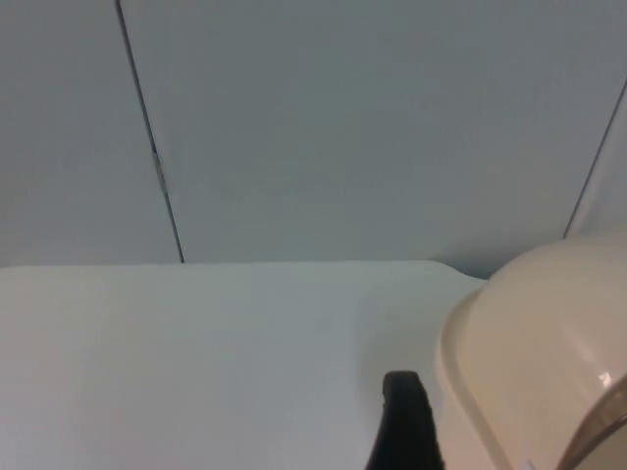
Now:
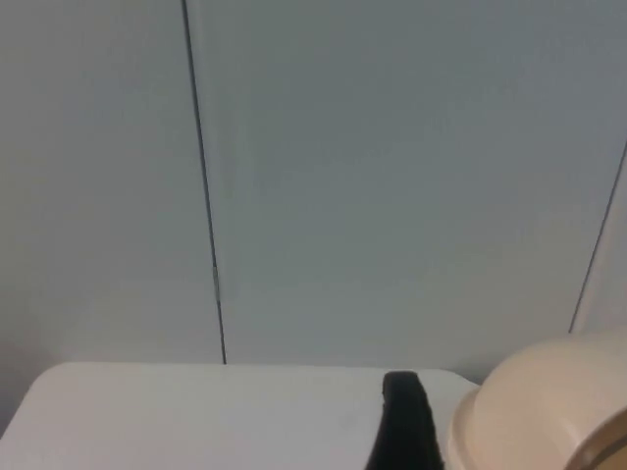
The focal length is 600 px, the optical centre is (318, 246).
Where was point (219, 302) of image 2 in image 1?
[166, 194]
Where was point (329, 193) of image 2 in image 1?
[288, 54]
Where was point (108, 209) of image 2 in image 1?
[8, 83]
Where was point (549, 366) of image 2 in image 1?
[568, 278]
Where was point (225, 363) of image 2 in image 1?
[182, 261]
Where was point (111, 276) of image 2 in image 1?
[30, 166]
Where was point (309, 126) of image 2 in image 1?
out of view
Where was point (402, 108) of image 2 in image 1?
out of view
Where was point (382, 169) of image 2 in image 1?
[355, 18]
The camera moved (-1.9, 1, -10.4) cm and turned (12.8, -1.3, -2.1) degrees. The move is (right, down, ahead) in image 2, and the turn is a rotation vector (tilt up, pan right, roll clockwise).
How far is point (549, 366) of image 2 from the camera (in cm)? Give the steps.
In image 1: (568, 278)
Lens distortion: small
Corrected for the turn = (568, 278) rotated by (-12.8, 1.3, 2.1) degrees = (591, 427)
Shift in y = 427 - 366 = 61 px
Pixels from centre = 427 - 246 = 181 px
Depth = (focal length · move down - pixels from centre · move ahead) / shift = (600 · 1 - 181 · (-10.4)) / 61 = (600 - (-1882.4)) / 61 = 2482.4 / 61 = 40.7 cm
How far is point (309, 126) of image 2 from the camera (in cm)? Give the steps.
In image 1: out of view, so can't triangulate
Depth ≈ 55.0 cm
